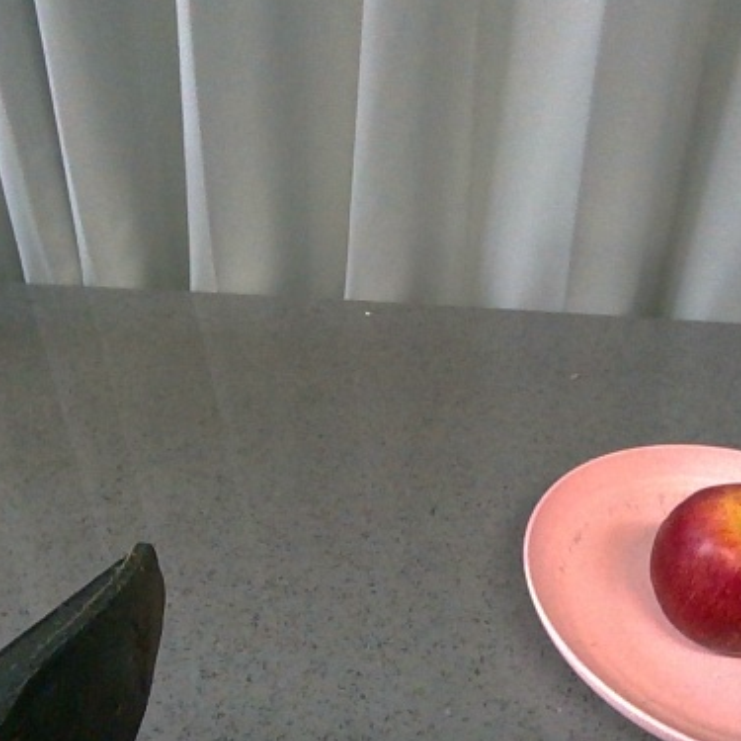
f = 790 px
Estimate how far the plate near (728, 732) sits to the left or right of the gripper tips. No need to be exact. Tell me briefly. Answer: From here, 138 millimetres to the right.
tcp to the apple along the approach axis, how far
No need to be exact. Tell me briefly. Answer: 198 millimetres more.
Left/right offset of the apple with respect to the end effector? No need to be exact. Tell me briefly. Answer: 141 millimetres to the right, more or less.
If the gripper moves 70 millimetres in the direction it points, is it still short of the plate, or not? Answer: yes
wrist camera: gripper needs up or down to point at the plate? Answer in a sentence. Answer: Nudge it down.
